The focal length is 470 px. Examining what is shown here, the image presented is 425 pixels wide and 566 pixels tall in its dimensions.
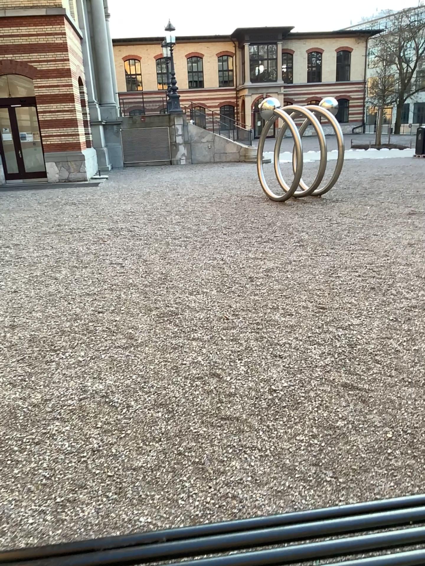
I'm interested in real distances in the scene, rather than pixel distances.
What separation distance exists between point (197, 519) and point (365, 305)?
2.84m

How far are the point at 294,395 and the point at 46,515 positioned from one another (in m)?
1.54

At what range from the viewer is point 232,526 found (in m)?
1.38

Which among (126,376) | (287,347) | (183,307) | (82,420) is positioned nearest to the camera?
(82,420)

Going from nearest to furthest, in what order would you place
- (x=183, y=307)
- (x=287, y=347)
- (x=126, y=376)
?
(x=126, y=376), (x=287, y=347), (x=183, y=307)

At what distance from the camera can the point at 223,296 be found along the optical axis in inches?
184

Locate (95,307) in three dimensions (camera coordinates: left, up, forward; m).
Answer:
(1.12, -0.29, 4.50)

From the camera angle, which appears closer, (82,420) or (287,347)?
(82,420)

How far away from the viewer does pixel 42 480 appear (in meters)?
2.29

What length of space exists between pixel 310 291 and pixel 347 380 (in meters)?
1.70

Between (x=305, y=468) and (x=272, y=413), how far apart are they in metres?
0.49

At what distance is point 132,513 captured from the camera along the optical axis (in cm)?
206

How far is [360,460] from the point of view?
2334mm

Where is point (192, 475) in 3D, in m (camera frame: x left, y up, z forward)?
(0.09, -0.97, 2.28)

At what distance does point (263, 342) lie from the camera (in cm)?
367

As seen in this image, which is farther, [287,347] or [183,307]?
[183,307]

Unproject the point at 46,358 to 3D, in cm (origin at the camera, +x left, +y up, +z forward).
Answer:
(124, -61, 354)

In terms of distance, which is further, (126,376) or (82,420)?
(126,376)

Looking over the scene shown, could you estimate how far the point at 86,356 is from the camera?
3543mm

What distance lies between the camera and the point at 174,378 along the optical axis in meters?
3.18

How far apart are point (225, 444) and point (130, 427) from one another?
1.85 ft

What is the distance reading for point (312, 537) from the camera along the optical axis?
4.51 feet

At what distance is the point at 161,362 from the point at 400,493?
5.95 feet
